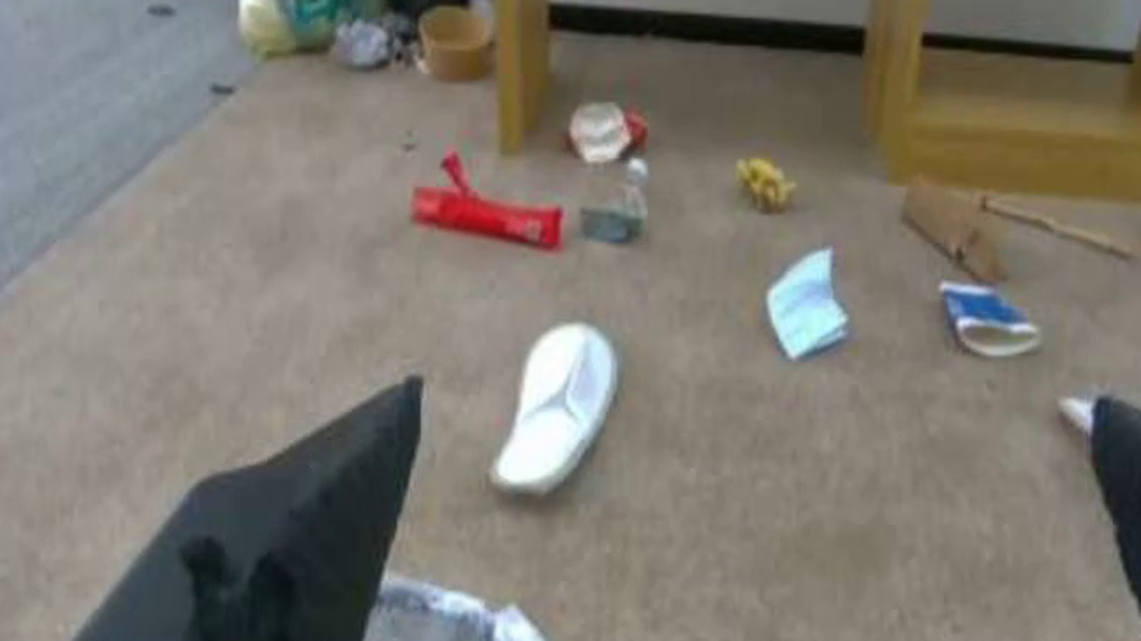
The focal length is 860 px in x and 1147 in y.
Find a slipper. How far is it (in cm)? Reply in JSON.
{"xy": [569, 379], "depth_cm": 96.9}
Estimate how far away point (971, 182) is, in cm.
147.7
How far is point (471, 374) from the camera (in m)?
1.029
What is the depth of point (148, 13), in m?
1.972
